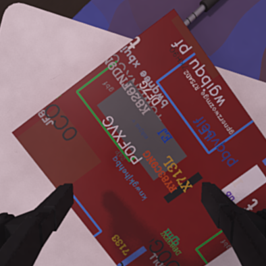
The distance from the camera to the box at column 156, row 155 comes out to 186mm.
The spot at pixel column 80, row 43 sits 210mm from the camera.
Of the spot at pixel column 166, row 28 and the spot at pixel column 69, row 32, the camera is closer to the spot at pixel column 166, row 28.
